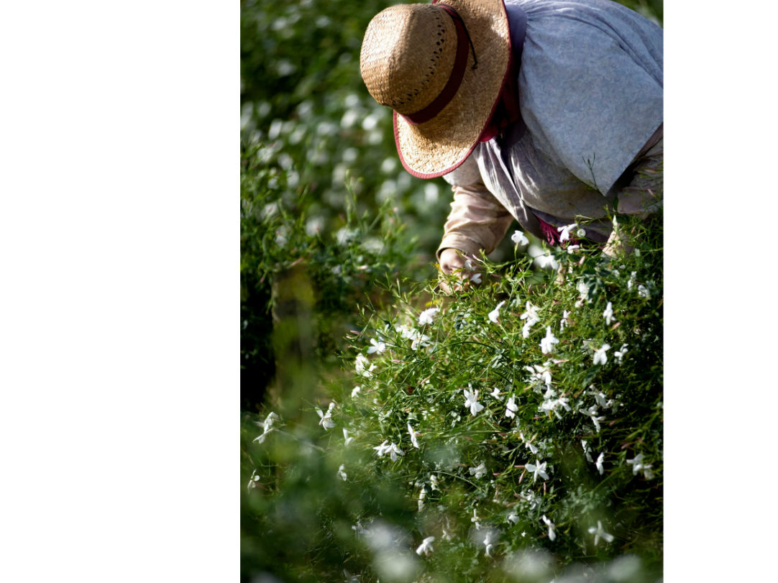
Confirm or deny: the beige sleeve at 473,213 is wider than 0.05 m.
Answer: yes
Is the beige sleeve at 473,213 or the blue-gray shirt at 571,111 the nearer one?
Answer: Closer: the blue-gray shirt
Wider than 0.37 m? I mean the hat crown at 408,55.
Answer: no
